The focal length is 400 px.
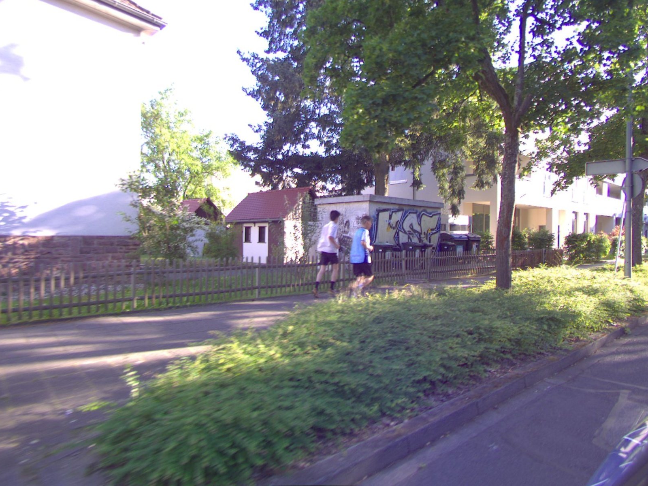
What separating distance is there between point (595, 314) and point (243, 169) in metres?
17.6

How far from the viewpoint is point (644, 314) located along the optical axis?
7.83m

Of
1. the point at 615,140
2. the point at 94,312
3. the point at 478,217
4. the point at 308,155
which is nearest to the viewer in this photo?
the point at 94,312

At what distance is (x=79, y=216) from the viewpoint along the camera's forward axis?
9.60 meters

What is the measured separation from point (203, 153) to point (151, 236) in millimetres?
33488

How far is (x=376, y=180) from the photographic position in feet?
68.9

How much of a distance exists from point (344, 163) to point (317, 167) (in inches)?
121

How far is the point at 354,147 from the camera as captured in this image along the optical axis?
6.38 meters

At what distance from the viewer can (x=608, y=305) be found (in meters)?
7.39

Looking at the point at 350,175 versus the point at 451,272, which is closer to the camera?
the point at 451,272

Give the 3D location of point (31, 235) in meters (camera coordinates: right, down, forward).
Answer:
(-6.54, -0.17, 8.83)

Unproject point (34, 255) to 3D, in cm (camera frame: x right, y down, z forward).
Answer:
(-653, 27, 890)

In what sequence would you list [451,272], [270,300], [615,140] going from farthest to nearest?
1. [615,140]
2. [451,272]
3. [270,300]

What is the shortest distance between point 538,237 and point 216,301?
1711 cm

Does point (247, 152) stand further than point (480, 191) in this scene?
No

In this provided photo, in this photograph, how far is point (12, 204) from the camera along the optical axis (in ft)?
28.2

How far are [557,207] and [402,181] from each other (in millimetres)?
11972

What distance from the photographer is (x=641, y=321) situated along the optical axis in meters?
7.49

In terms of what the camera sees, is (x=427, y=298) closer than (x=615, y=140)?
Yes

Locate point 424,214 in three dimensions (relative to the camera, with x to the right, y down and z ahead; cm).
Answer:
(426, -115, 1724)

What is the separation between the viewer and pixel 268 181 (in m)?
20.3

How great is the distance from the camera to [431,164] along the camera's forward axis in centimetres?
2832

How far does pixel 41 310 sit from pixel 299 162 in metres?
16.9
